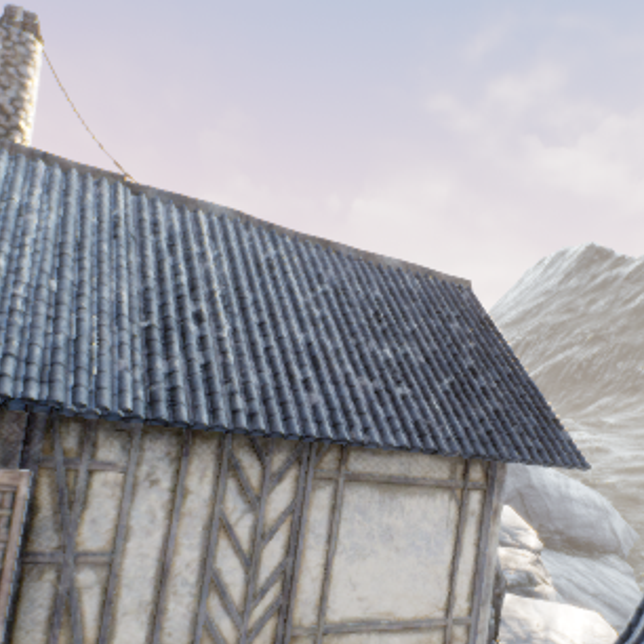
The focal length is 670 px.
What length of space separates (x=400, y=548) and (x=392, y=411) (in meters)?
1.75

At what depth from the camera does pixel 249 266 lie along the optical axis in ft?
31.4

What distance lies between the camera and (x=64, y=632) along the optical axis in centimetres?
669

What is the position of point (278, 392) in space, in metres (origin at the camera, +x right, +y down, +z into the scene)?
(-0.42, 0.80, 7.56)

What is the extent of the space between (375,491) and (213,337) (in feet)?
8.53

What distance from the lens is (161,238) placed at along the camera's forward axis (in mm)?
9273

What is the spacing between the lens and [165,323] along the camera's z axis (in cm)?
786

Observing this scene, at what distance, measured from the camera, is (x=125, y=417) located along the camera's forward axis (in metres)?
6.48

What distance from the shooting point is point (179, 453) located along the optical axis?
7.24 metres

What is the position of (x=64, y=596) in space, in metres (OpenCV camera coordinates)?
(-2.34, 2.60, 6.69)

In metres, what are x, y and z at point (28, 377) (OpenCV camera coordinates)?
(-2.42, 0.52, 6.35)

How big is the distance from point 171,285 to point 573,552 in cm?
3092

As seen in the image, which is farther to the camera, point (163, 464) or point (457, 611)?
point (457, 611)

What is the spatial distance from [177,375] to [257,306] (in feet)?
6.45

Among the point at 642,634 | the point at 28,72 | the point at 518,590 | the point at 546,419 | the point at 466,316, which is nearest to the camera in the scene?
the point at 642,634

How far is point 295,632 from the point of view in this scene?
7503mm

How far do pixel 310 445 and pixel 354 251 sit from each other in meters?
4.47

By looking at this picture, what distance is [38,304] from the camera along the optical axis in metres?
7.22

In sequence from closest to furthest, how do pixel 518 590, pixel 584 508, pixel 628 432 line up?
pixel 518 590
pixel 584 508
pixel 628 432

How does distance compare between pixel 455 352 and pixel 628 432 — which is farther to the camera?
pixel 628 432

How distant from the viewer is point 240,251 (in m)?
9.91

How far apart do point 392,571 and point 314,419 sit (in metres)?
2.31

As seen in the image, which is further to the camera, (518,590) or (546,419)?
(518,590)
